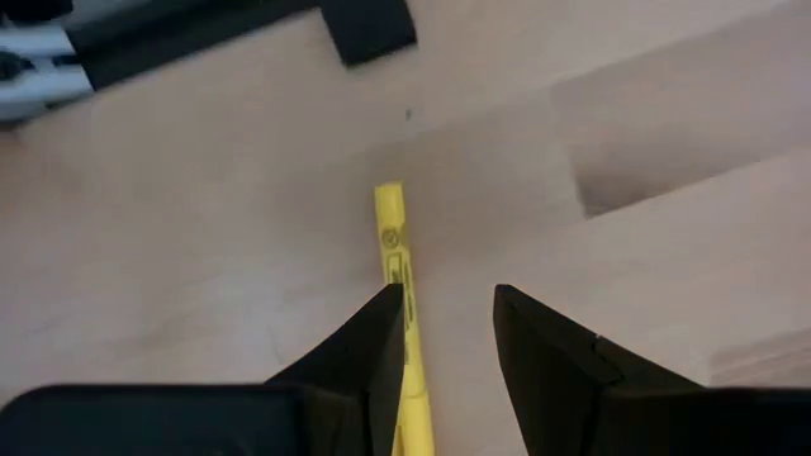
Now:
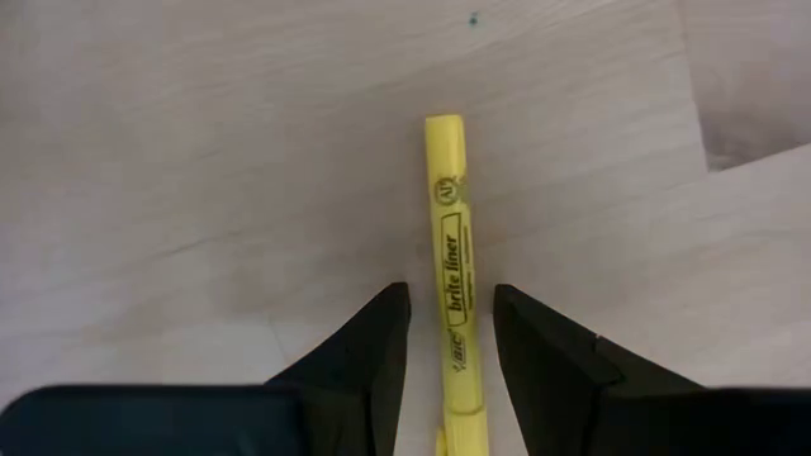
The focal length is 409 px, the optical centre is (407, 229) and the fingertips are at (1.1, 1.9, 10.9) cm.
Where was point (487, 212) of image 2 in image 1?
[421, 252]
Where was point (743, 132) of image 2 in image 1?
[610, 188]
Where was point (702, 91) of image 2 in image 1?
[578, 162]
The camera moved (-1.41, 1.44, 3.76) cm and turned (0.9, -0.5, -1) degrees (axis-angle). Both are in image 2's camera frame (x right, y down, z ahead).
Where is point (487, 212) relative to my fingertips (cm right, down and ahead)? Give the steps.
In image 1: (421, 252)
Lens distortion: small
Corrected for the turn = (421, 252) rotated by (-0.9, 0.5, 1) degrees = (424, 259)
Disparity in x = 424 − 487 = -63 px
Pixels from centre = 424 − 407 = 17 px
Depth = (focal length × move right − pixels from centre × move ahead) / disparity = (409 × (-1.41) − 17 × 3.76) / (-63) = (-576.69 − 63.92) / (-63) = -640.61 / (-63) = 10.2 cm
Right of the camera = (x − centre x) × depth / focal length = (487 − 407) × 10.2 / 409 = 2.0 cm
Down from the camera = (y − centre y) × depth / focal length = (212 − 229) × 10.2 / 409 = -0.4 cm
From the fingertips = (right, down, depth) − fingertips = (2.0, -0.4, 10.2) − (1.1, 1.9, 10.9) = (0.9, -2.3, -0.7) cm
Is that point where the fingertips would close? no
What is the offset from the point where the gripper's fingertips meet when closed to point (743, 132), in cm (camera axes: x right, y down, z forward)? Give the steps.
In image 1: (610, 188)
Lens distortion: small
Corrected for the turn = (610, 188) rotated by (-0.9, 0.5, 1) degrees = (615, 198)
Disparity in x = 615 − 743 = -128 px
Pixels from centre = 615 − 407 = 208 px
Depth = (focal length × move right − pixels from centre × move ahead) / disparity = (409 × (-1.41) − 208 × 3.76) / (-128) = (-576.69 − 782.08) / (-128) = -1358.77 / (-128) = 10.6 cm
Right of the camera = (x − centre x) × depth / focal length = (743 − 407) × 10.6 / 409 = 8.7 cm
Down from the camera = (y − centre y) × depth / focal length = (132 − 229) × 10.6 / 409 = -2.5 cm
From the fingertips = (right, down, depth) − fingertips = (8.7, -2.5, 10.6) − (1.1, 1.9, 10.9) = (7.6, -4.4, -0.3) cm
Is that point where the fingertips would close? no
